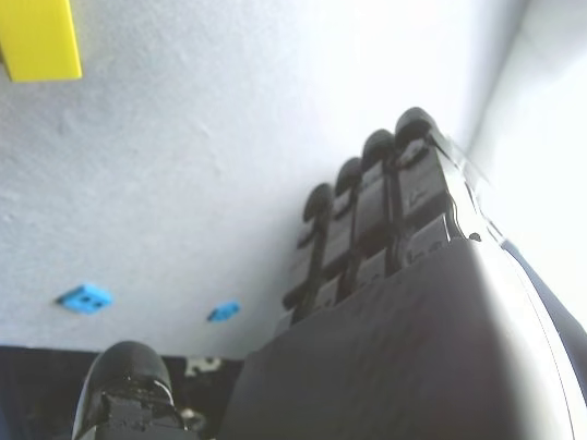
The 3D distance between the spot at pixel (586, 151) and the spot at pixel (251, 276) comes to 449 mm.
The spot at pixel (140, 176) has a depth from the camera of 278 mm.
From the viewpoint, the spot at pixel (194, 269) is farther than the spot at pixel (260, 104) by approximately 143 mm.
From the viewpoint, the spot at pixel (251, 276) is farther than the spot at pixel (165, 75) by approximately 292 mm.
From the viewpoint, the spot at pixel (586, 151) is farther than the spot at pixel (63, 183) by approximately 150 mm.
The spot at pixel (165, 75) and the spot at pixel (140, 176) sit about 83 mm from each other.
